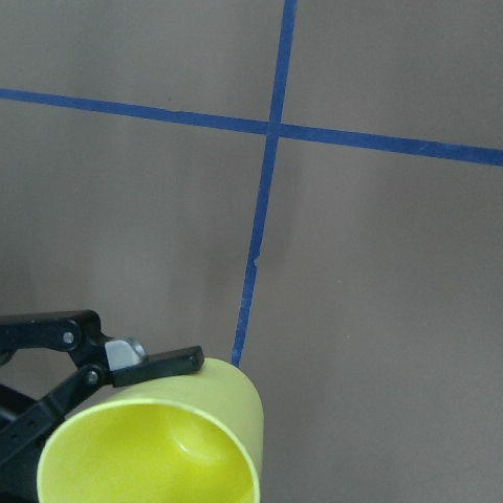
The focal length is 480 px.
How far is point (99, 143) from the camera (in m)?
0.447
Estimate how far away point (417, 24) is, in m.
0.312
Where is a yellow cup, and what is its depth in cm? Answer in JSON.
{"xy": [177, 439], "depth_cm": 22.3}
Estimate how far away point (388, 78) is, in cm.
32.4
